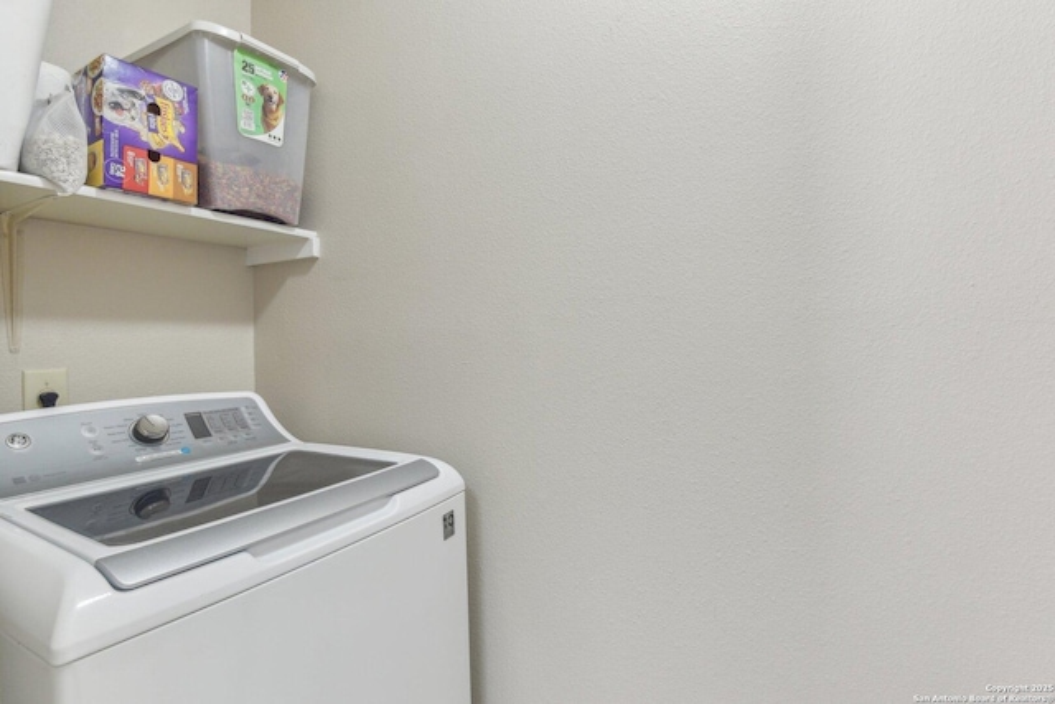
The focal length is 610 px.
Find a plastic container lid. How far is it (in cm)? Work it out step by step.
Position in the image: (228, 37)
Endpoints: (131, 55), (314, 73)
Apparent size = √((314 − 131)² + (73 − 55)²) = 184 px
Physical size ≈ 36.6 cm
Depth = focal length × physical size ÷ apparent size = 610 × 36.6 ÷ 184 = 121.3 cm
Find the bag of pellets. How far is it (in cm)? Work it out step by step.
Position in the image: (56, 140)
Endpoints: (53, 89), (60, 193)
Apparent size = √((60 − 53)² + (193 − 89)²) = 104 px
Physical size ≈ 16.8 cm
Depth = focal length × physical size ÷ apparent size = 610 × 16.8 ÷ 104 = 98.5 cm
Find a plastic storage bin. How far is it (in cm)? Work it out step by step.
Position in the image: (241, 117)
Endpoints: (200, 22), (287, 223)
Apparent size = √((287 − 200)² + (223 − 22)²) = 219 px
Physical size ≈ 46.5 cm
Depth = focal length × physical size ÷ apparent size = 610 × 46.5 ÷ 219 = 129.5 cm
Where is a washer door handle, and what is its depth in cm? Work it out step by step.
Position in the image: (254, 528)
Endpoints: (106, 577), (436, 469)
Apparent size = √((436 − 106)² + (577 − 469)²) = 347 px
Physical size ≈ 46.6 cm
Depth = focal length × physical size ÷ apparent size = 610 × 46.6 ÷ 347 = 81.9 cm
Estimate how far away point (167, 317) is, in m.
1.429
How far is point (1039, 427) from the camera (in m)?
0.860
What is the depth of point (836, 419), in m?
0.978
